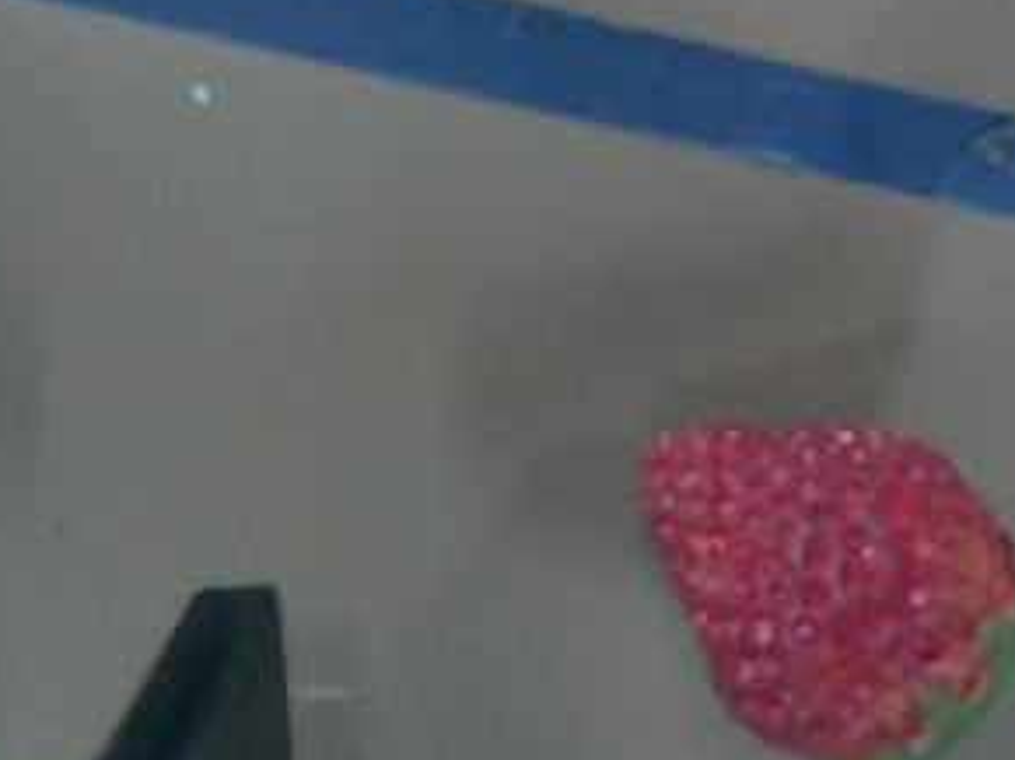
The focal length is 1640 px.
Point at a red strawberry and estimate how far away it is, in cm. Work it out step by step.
Position in the image: (859, 600)
Edge pixels: (700, 640), (995, 519)
Size in the image = sqrt((995 - 700)**2 + (640 - 519)**2) = 319 px
Actual size ~ 2.9 cm
Depth = focal length * actual size / size in the image = 1640 * 2.9 / 319 = 14.9 cm
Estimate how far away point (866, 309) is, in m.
0.16
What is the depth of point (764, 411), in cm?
16.2
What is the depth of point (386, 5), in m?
0.14
